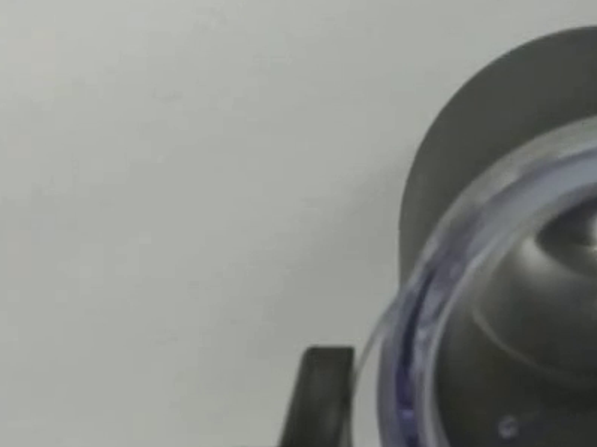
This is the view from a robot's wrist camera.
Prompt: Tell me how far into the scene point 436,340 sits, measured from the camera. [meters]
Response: 0.157 meters

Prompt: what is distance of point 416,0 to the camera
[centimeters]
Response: 26.5 centimeters

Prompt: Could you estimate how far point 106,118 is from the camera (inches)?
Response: 11.3 inches

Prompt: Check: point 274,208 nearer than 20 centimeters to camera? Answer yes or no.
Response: No

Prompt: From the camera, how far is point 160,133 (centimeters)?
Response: 28.5 centimeters

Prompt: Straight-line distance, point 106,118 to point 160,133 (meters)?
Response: 0.014 meters

